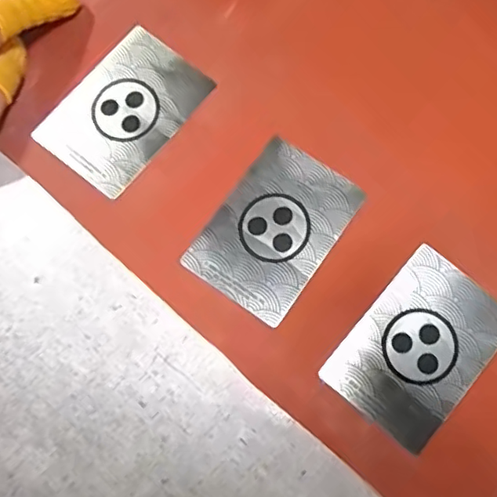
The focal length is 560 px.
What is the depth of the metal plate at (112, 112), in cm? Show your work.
Opposite edges: (175, 51), (71, 168)
Physical span ≈ 8.8 cm
Span in the image = √((175 - 71)² + (168 - 51)²) = 157 px
Depth = focal length × physical span / span in the image = 560 × 8.8 / 157 = 31.4 cm
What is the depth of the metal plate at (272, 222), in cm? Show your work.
Opposite edges: (320, 162), (226, 296)
Physical span ≈ 8.7 cm
Span in the image = √((320 - 226)² + (296 - 162)²) = 164 px
Depth = focal length × physical span / span in the image = 560 × 8.7 / 164 = 29.7 cm
